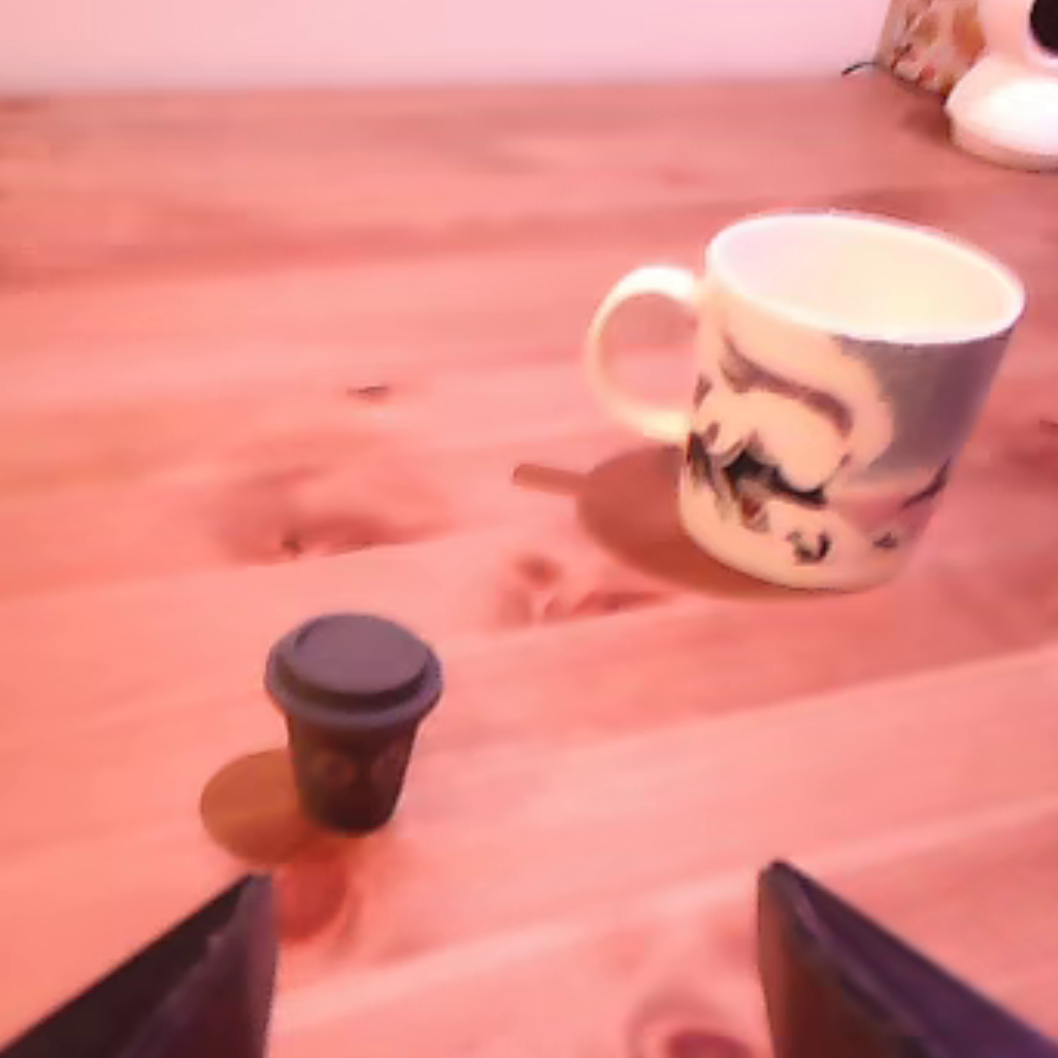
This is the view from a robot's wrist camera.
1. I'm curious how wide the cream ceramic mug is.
10.5 cm
